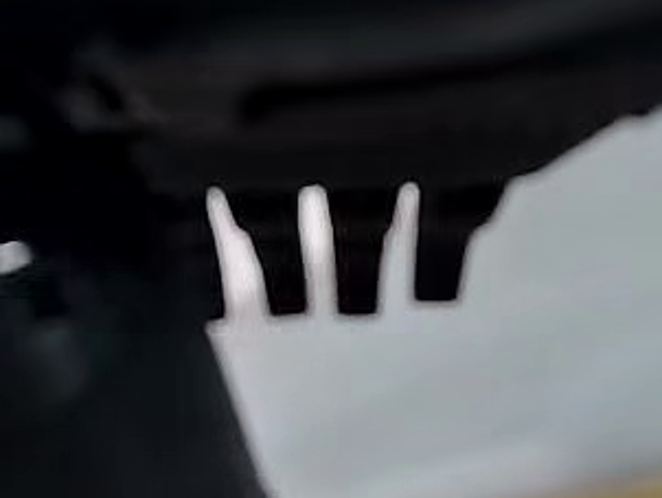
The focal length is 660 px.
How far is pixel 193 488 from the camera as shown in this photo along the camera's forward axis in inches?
2.59

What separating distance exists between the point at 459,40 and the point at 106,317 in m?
0.037

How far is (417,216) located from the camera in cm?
14.8

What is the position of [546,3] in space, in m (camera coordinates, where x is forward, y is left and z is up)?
(0.046, -0.015, 0.016)

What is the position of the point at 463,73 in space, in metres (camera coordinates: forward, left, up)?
(0.052, -0.010, 0.013)

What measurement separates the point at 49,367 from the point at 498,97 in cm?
4.4

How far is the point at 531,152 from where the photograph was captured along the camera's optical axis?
6.2 cm

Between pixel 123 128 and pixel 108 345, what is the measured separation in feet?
0.062

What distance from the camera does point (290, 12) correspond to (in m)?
0.046

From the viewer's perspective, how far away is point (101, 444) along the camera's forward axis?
0.061m

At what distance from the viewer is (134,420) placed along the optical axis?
6.2 cm

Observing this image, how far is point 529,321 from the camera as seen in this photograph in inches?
10.26

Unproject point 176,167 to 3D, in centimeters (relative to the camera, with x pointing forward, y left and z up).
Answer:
(6.1, 1.4, 0.7)

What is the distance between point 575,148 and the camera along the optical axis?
63 mm

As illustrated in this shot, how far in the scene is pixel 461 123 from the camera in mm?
58
